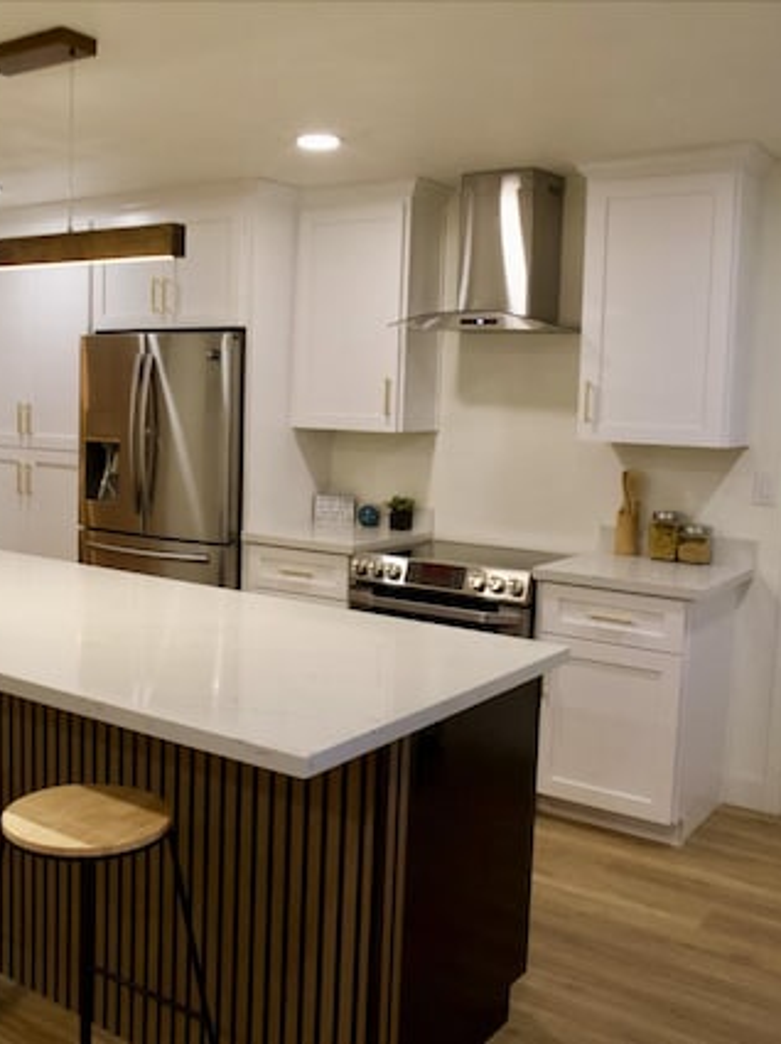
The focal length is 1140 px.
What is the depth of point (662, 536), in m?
4.22
